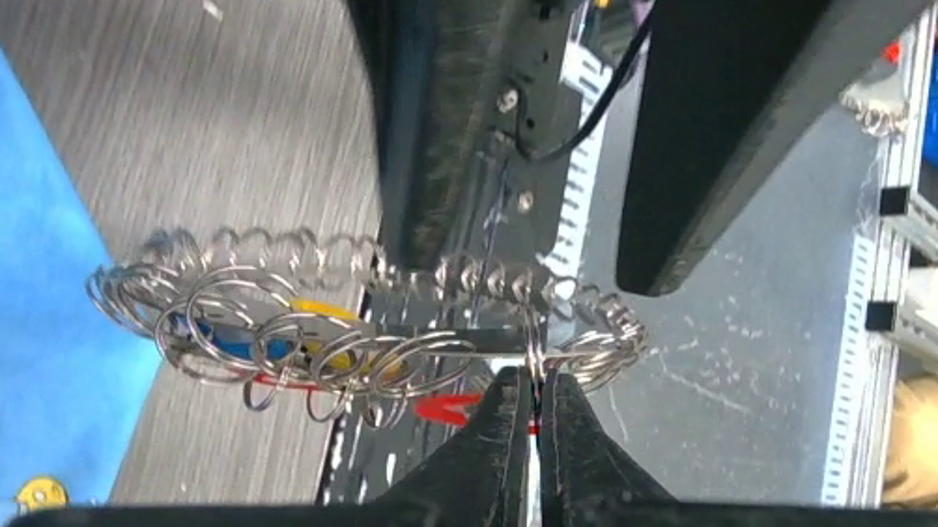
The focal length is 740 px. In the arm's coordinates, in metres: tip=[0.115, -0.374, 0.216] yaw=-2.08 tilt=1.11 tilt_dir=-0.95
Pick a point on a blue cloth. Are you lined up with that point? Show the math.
Blue cloth: pixel (47, 382)
Where the gripper would land if it went straight down: (216, 360)
Offset right in the image ≈ -0.061 m
Offset up in the image ≈ -0.006 m
Image right, in the arm's axes = (cos(yaw), sin(yaw)) = (cos(-2.08), sin(-2.08)) = (-0.487, -0.873)
Image up, in the arm's axes = (-sin(yaw), cos(yaw)) = (0.873, -0.487)
Move = offset right × image right + offset up × image up = -0.061 × (-0.487, -0.873) + (-0.006) × (0.873, -0.487) = (0.024, 0.056) m
Target = tip + move = (0.115, -0.374) + (0.024, 0.056) = (0.139, -0.318) m
Length of the move = √(0.024² + 0.056²) = 0.061 m
Lined up (within 0.02 m)? 0.061 ≥ 0.02, so no
